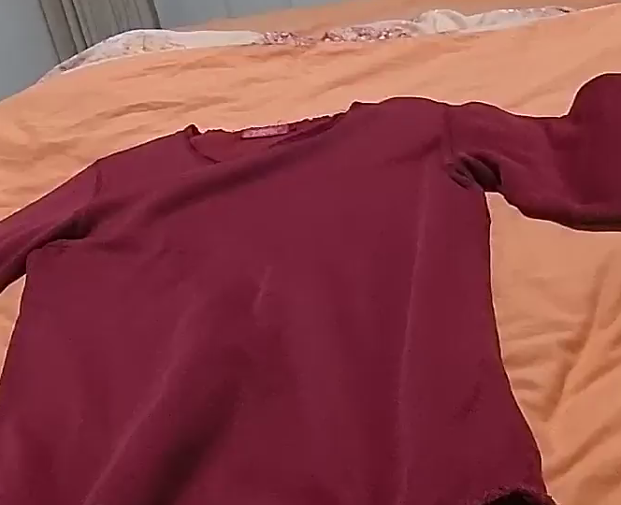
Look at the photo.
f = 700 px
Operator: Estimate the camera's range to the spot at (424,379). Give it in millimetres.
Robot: Somewhere near 388 millimetres.
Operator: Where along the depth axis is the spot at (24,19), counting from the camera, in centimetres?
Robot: Maybe 282 centimetres.
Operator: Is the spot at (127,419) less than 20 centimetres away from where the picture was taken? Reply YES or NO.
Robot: NO
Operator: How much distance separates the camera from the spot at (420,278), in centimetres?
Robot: It's roughly 47 centimetres from the lens.
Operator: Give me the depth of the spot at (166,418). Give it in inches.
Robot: Estimated at 15 inches.
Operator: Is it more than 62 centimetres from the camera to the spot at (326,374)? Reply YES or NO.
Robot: NO
